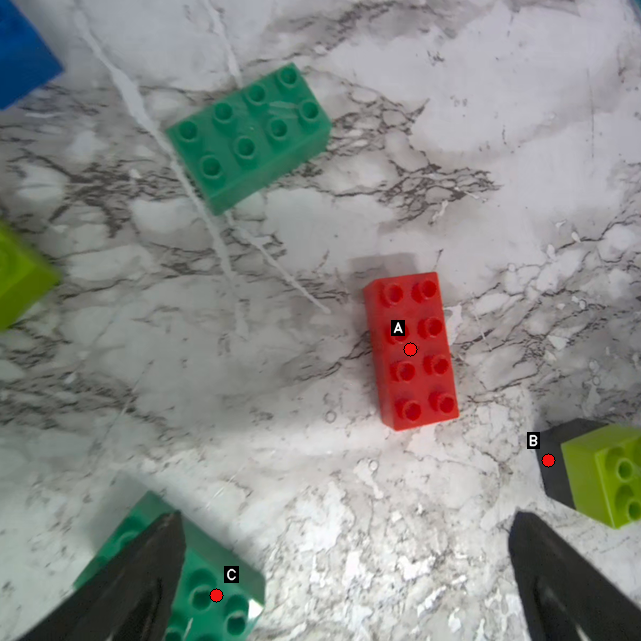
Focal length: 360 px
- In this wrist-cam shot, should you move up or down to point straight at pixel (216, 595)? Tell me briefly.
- Should be down.
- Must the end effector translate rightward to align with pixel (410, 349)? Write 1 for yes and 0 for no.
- 1
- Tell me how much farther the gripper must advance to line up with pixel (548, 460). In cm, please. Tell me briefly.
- Pixel (548, 460): 6.9 cm.
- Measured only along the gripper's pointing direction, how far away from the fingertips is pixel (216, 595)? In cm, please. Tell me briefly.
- Roughly 1.4 cm.
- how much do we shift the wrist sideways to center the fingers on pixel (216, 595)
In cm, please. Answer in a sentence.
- I'd say 4.6 cm to the left.
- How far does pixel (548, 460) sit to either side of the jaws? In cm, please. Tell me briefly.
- About 10.3 cm to the right, I think.
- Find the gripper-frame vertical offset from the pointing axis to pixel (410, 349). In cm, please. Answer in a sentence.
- It's 0.9 cm up.
